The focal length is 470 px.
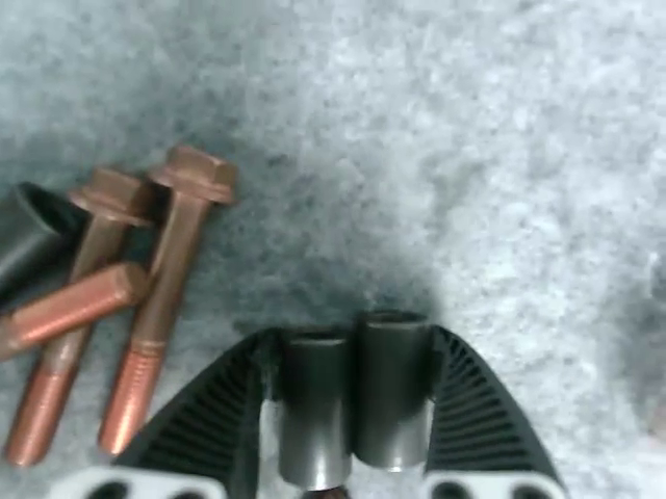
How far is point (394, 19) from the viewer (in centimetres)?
11.2

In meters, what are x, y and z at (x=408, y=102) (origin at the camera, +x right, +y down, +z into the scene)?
(0.015, -0.036, 0.113)

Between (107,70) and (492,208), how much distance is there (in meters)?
0.097

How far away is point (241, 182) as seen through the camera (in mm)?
113

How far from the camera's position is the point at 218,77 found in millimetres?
111

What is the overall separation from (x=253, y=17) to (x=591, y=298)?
108 millimetres

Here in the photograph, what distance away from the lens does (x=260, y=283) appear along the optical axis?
0.115m

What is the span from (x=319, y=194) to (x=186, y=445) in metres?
0.061

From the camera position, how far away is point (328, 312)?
0.382 ft

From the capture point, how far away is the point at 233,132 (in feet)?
0.367

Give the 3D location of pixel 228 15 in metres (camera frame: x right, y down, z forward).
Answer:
(-0.027, -0.055, 0.110)

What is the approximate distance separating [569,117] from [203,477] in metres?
0.112

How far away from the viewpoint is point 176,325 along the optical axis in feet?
0.376

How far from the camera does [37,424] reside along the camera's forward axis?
108 millimetres

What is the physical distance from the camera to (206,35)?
11.0 cm

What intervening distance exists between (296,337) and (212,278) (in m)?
0.028

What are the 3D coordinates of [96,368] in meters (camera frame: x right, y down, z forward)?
(-0.060, 0.029, 0.114)

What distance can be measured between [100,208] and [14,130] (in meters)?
0.034
